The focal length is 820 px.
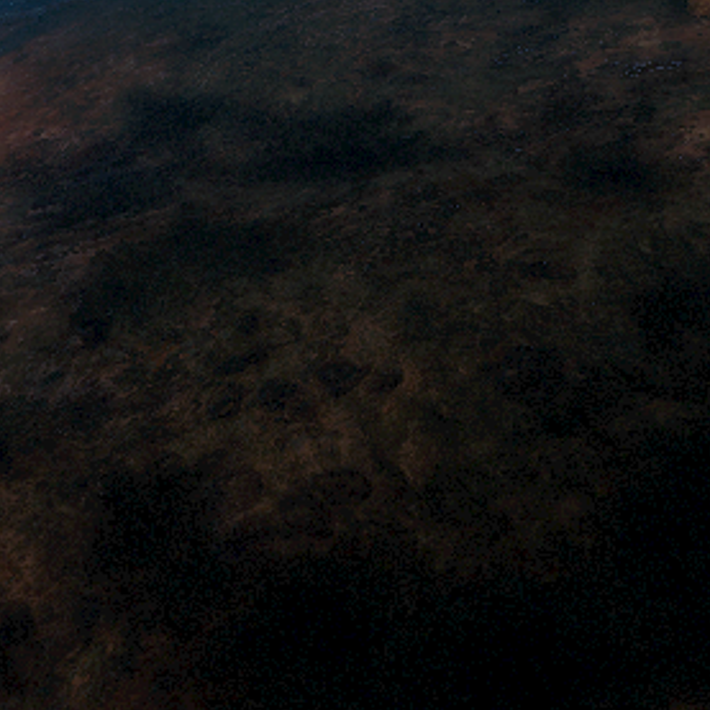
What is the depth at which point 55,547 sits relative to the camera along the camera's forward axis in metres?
2.99

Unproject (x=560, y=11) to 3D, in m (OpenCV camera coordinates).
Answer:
(1.42, -2.43, 5.95)

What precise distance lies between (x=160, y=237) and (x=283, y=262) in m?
0.95

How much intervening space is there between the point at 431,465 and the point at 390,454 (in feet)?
0.51

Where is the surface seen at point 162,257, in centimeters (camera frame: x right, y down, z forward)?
(-108, -55, 447)

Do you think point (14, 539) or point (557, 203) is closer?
point (14, 539)

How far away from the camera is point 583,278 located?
3488 millimetres

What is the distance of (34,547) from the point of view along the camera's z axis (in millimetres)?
3011

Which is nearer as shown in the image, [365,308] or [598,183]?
[365,308]

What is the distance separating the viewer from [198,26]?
776 cm

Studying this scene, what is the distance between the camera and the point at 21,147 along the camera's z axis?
6549mm

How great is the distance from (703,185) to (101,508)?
9.78ft

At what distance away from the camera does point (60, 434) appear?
3459 millimetres

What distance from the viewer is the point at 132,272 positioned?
4.39m

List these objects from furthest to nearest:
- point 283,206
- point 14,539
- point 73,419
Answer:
point 283,206
point 73,419
point 14,539

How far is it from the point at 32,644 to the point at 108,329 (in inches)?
68.4

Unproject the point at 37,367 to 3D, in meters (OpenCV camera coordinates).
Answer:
(-1.57, 0.06, 3.88)

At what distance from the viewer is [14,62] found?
8.58m

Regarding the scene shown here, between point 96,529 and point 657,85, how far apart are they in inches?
151

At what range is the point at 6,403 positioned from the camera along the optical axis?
146 inches

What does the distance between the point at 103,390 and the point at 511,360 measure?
1802mm

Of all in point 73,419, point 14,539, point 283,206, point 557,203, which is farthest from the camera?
point 283,206

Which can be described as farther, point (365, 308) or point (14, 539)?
point (365, 308)
